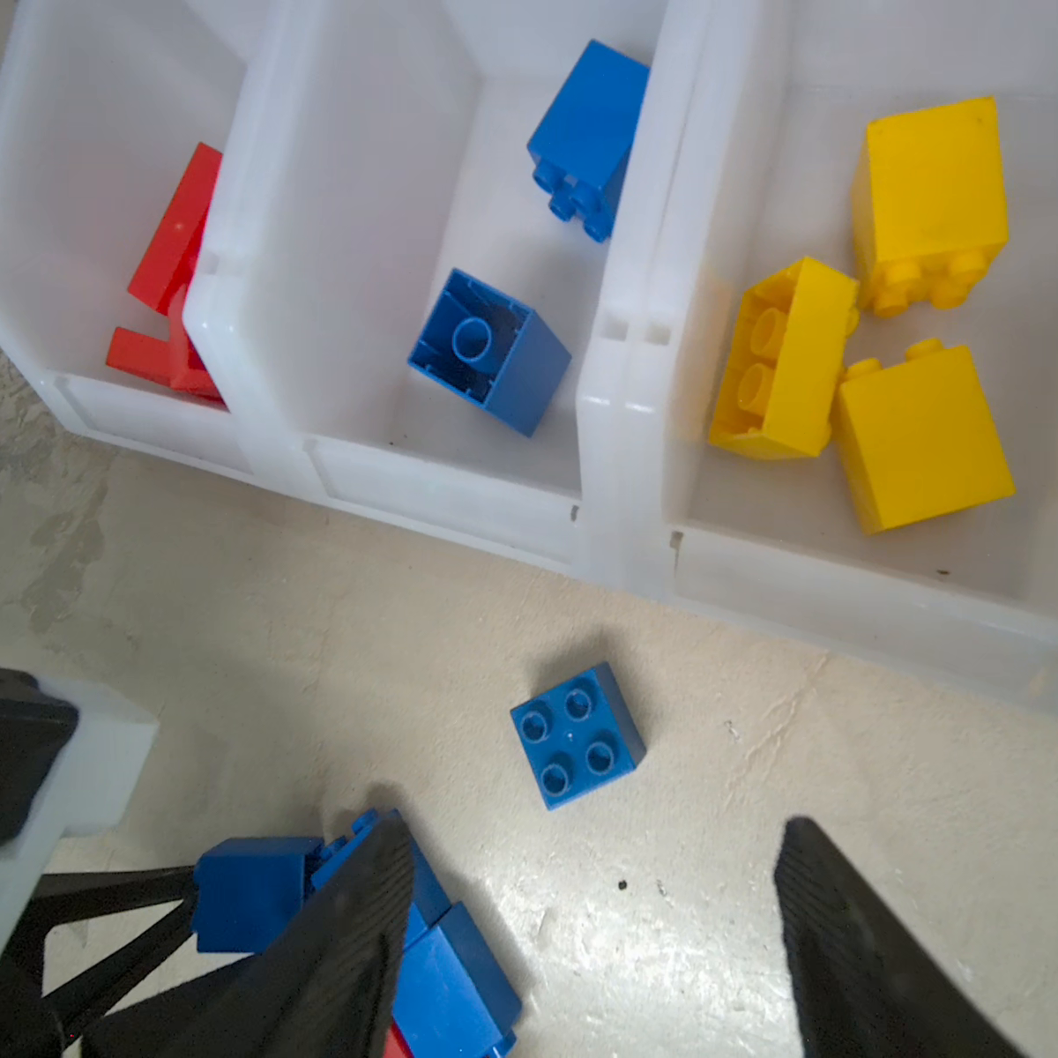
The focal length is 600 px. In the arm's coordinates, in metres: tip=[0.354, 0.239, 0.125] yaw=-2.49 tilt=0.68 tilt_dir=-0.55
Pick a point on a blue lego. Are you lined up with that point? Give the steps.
Blue lego: pixel (578, 733)
Going straight down, the gripper lands at: (683, 734)
Gap right in the picture ~ -0.030 m
Gap up in the picture ~ 0.002 m
Picture right, in the arm's axes = (cos(yaw), sin(yaw)) = (cos(-2.49), sin(-2.49)) = (-0.795, -0.606)
Picture up, in the arm's axes = (-sin(yaw), cos(yaw)) = (0.606, -0.795)
Move = gap right * picture right + gap up * picture up = -0.030 * (-0.795, -0.606) + 0.002 * (0.606, -0.795) = (0.025, 0.017) m
Target = tip + move = (0.354, 0.239) + (0.025, 0.017) = (0.379, 0.256) m
Distance to move = sqrt(0.025**2 + 0.017**2) = 0.030 m
Lined up (within 0.02 m)? 0.030 >= 0.02, so no
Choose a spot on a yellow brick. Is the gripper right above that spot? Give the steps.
Yellow brick: pixel (931, 229)
Going straight down, the gripper lands at: (683, 734)
Gap right in the picture ~ 0.076 m
Gap up in the picture ~ 0.132 m
Picture right, in the arm's axes = (cos(yaw), sin(yaw)) = (cos(-2.49), sin(-2.49)) = (-0.795, -0.606)
Picture up, in the arm's axes = (-sin(yaw), cos(yaw)) = (0.606, -0.795)
Move = gap right * picture right + gap up * picture up = 0.076 * (-0.795, -0.606) + 0.132 * (0.606, -0.795) = (0.020, -0.151) m
Target = tip + move = (0.354, 0.239) + (0.020, -0.151) = (0.374, 0.088) m
Distance to move = sqrt(0.020**2 + (-0.151)**2) = 0.152 m
Lined up (within 0.02 m)? 0.152 >= 0.02, so no
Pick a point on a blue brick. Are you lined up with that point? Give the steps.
Blue brick: pixel (490, 350)
Going straight down, the gripper lands at: (683, 734)
Gap right in the picture ~ -0.051 m
Gap up in the picture ~ 0.113 m
Picture right, in the arm's axes = (cos(yaw), sin(yaw)) = (cos(-2.49), sin(-2.49)) = (-0.795, -0.606)
Picture up, in the arm's axes = (-sin(yaw), cos(yaw)) = (0.606, -0.795)
Move = gap right * picture right + gap up * picture up = -0.051 * (-0.795, -0.606) + 0.113 * (0.606, -0.795) = (0.109, -0.059) m
Target = tip + move = (0.354, 0.239) + (0.109, -0.059) = (0.463, 0.180) m
Distance to move = sqrt(0.109**2 + (-0.059)**2) = 0.124 m
Lined up (within 0.02 m)? 0.124 >= 0.02, so no
